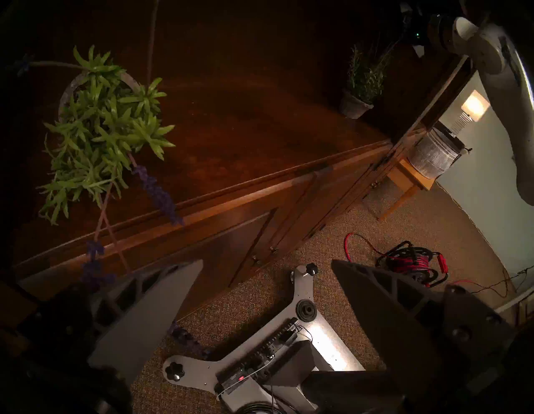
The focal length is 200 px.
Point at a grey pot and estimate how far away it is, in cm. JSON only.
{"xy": [353, 108], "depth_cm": 52.4}
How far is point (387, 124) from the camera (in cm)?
58.8
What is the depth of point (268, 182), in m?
0.292
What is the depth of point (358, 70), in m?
0.459
